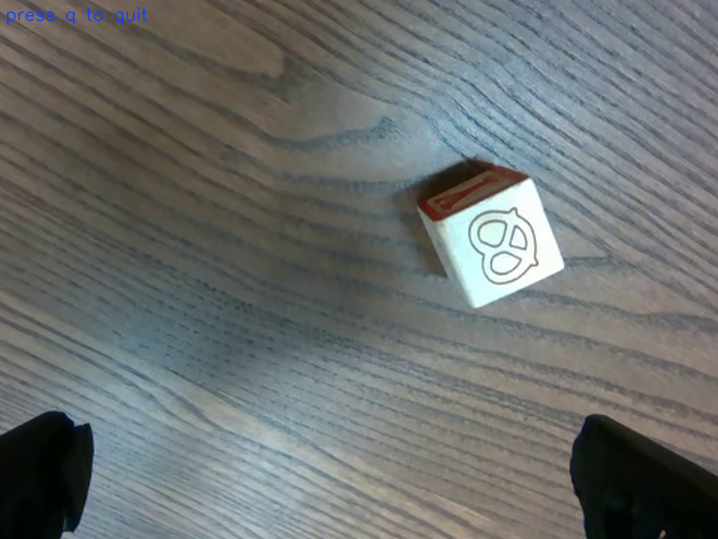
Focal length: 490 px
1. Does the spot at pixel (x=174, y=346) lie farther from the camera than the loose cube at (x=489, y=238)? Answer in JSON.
{"value": true}
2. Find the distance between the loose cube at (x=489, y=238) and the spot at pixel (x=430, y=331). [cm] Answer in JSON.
{"value_cm": 5.4}
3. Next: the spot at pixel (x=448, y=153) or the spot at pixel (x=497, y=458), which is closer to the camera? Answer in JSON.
{"value": "spot at pixel (x=448, y=153)"}
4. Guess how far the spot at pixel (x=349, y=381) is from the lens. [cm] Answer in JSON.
{"value_cm": 19.0}
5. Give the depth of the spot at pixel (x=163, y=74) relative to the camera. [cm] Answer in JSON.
{"value_cm": 15.1}
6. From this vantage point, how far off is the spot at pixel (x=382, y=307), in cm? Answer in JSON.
{"value_cm": 18.1}
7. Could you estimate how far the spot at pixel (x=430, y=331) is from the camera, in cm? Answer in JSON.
{"value_cm": 18.6}
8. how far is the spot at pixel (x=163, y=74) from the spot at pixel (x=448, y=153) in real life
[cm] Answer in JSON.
{"value_cm": 9.6}
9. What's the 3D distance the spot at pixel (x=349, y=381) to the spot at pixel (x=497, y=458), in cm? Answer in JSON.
{"value_cm": 7.2}
